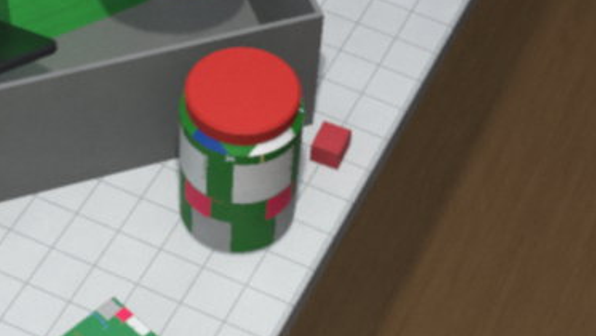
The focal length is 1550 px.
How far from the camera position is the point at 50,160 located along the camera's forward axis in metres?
1.109

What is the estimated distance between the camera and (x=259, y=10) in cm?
123.6

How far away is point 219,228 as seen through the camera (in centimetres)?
108.1

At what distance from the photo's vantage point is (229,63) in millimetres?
1040

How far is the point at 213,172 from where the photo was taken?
40.78 inches

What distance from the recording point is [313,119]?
119.2 centimetres
